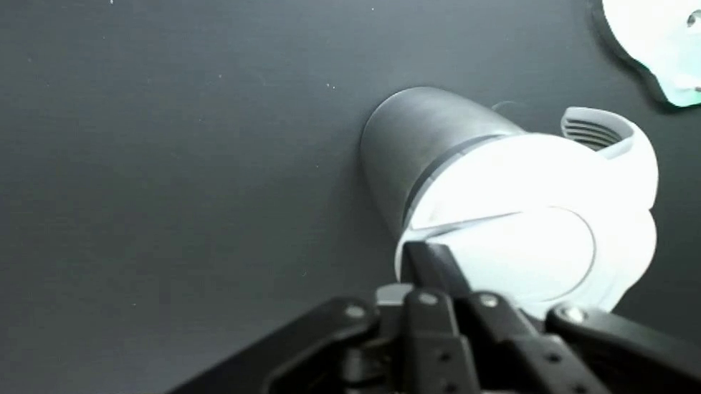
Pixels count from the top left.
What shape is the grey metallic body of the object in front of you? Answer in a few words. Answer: Roughly cylindrical
How far into the scene is the round white lid at x=539, y=210, counting from the camera in cm? Tell me briefly. Answer: That's 18.7 cm.
Between point x=249, y=334 and point x=244, y=52, which is at greater depth? Tell me briefly. Answer: That would be point x=249, y=334.
How far is point x=244, y=52 to the round white lid at x=539, y=210 in cm? Tell me briefly. Answer: The distance is about 28.1 cm.
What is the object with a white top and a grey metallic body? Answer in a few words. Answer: A kettle or lidded jug
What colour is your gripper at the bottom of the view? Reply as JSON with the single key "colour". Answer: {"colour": "black"}
